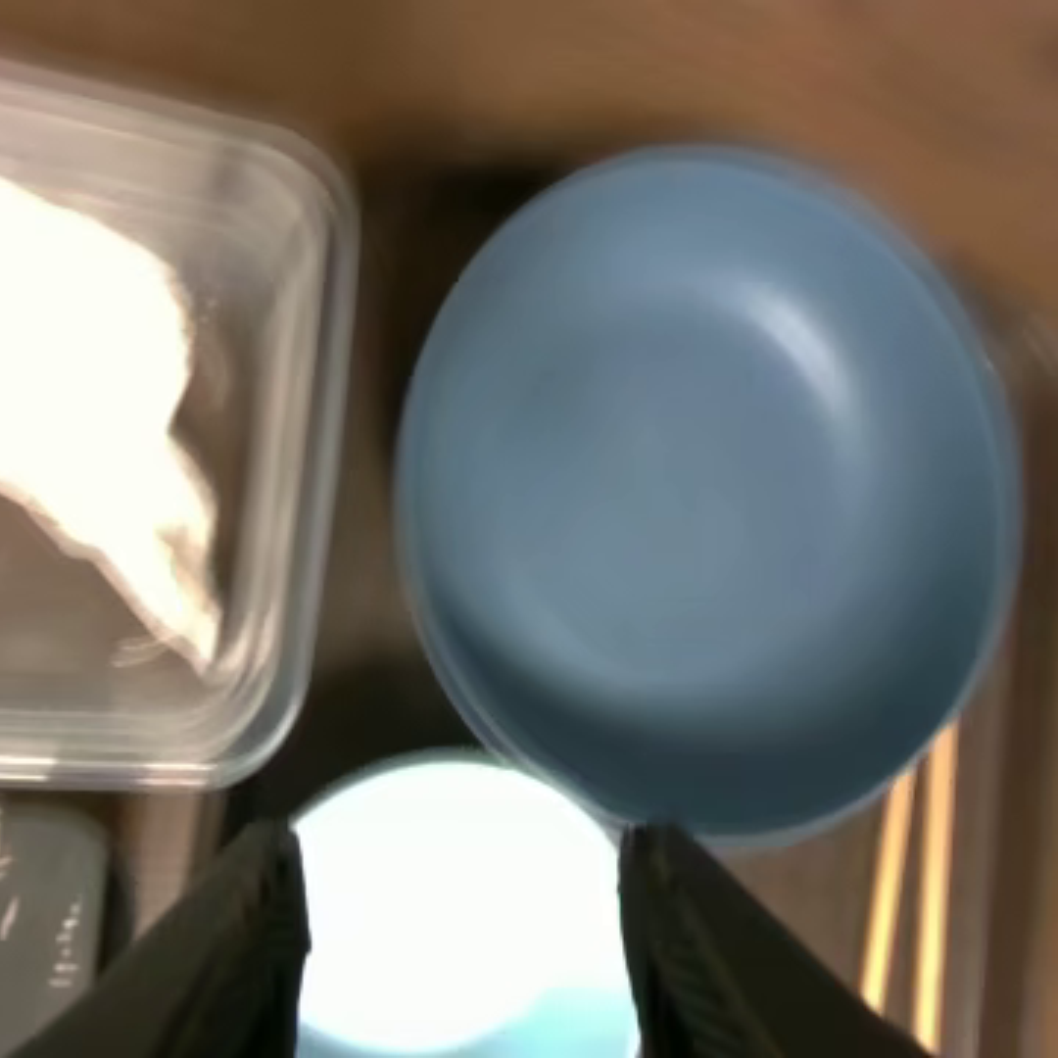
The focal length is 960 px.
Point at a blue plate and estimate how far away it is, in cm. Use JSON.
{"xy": [709, 489], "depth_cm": 32.5}
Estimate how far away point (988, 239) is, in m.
0.371
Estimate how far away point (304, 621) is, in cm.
28.2
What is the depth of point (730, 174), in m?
0.288
